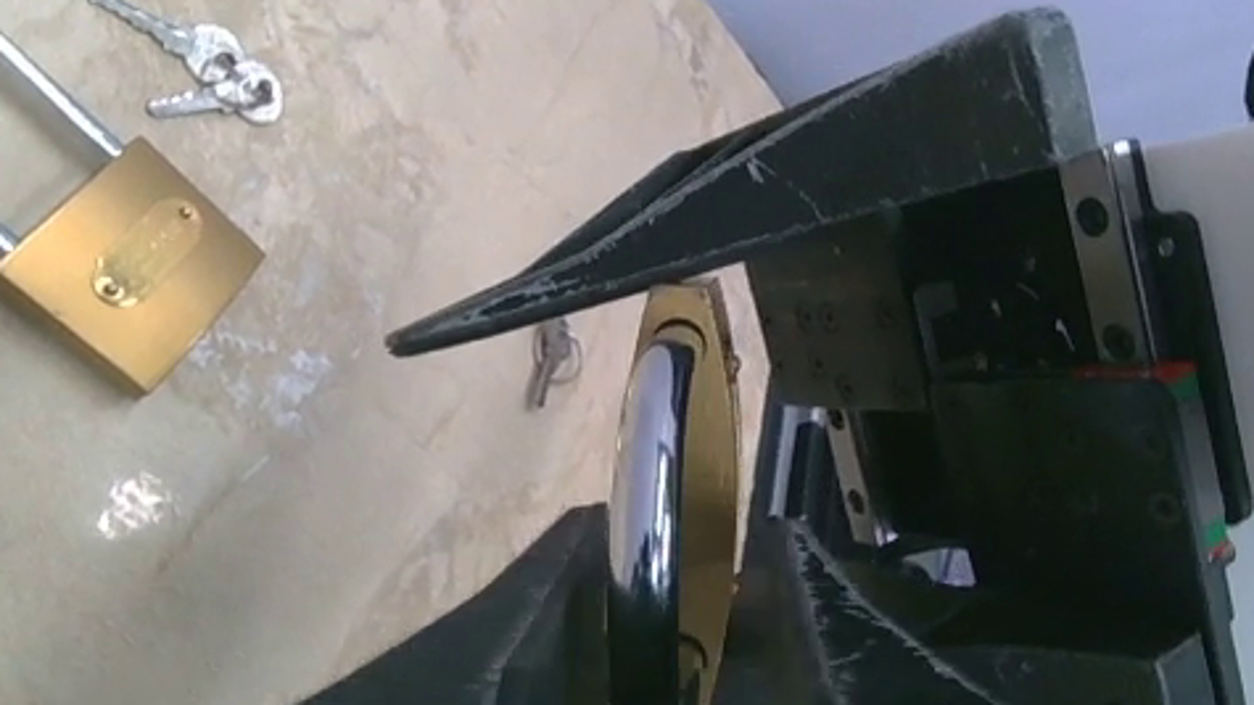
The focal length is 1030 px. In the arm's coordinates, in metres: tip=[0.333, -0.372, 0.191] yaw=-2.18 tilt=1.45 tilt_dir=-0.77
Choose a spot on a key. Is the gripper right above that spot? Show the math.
Key: pixel (209, 48)
Where the gripper would land: (107, 695)
Error right in the image ≈ -0.029 m (measured in the arm's xy plane; from this camera angle, the point appears right of the landing spot)
Error up in the image ≈ 0.186 m
Image right, in the arm's axes = (cos(yaw), sin(yaw)) = (cos(-2.18), sin(-2.18)) = (-0.572, -0.820)
Image up, in the arm's axes = (-sin(yaw), cos(yaw)) = (0.820, -0.572)
Move = error right * image right + error up * image up = -0.029 * (-0.572, -0.820) + 0.186 * (0.820, -0.572) = (0.169, -0.083) m
Target = tip + move = (0.333, -0.372) + (0.169, -0.083) = (0.502, -0.455) m
Length of the move = sqrt(0.169^2 + (-0.083)^2) = 0.188 m
Lined up (within 0.02 m)? 0.188 >= 0.02, so no
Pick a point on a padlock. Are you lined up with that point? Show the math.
Padlock: pixel (133, 265)
Where the gripper would land: (107, 695)
Error right in the image ≈ -0.031 m (measured in the arm's xy plane; from this camera angle, the point appears right of the landing spot)
Error up in the image ≈ 0.099 m
Image right, in the arm's axes = (cos(yaw), sin(yaw)) = (cos(-2.18), sin(-2.18)) = (-0.572, -0.820)
Image up, in the arm's axes = (-sin(yaw), cos(yaw)) = (0.820, -0.572)
Move = error right * image right + error up * image up = -0.031 * (-0.572, -0.820) + 0.099 * (0.820, -0.572) = (0.099, -0.031) m
Target = tip + move = (0.333, -0.372) + (0.099, -0.031) = (0.432, -0.403) m
Length of the move = sqrt(0.099^2 + (-0.031)^2) = 0.104 m
Lined up (within 0.02 m)? 0.104 >= 0.02, so no
